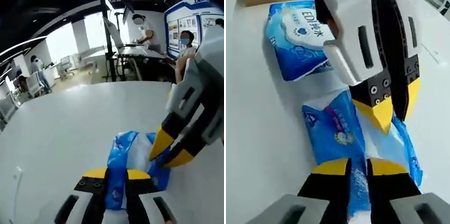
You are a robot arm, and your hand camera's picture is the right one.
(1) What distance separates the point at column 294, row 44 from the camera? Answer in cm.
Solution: 18.9 centimeters.
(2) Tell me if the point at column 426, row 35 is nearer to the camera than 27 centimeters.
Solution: No.
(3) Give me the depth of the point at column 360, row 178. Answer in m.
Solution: 0.119 meters.
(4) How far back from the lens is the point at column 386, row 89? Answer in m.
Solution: 0.106 meters.
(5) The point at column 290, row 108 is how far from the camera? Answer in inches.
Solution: 7.4 inches.
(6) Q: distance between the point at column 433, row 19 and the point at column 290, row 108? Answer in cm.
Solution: 74.0 centimeters.
